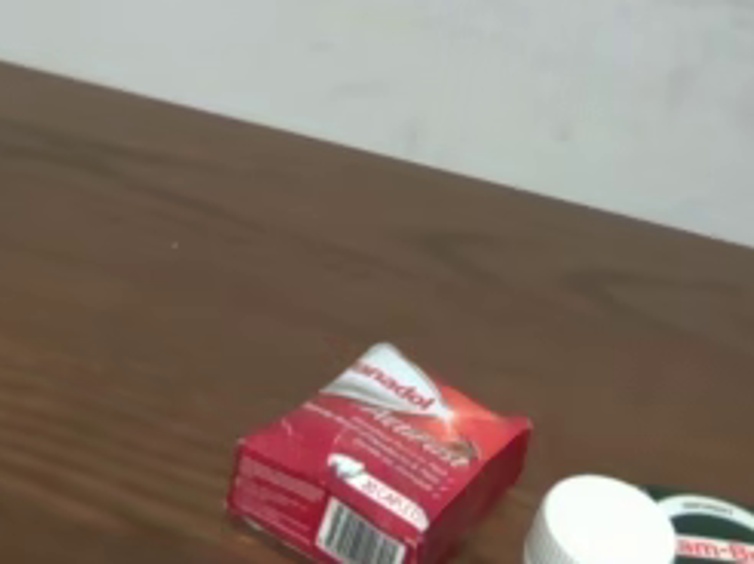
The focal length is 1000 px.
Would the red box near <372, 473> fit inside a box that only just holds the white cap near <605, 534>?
No.

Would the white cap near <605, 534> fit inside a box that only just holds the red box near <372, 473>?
Yes.

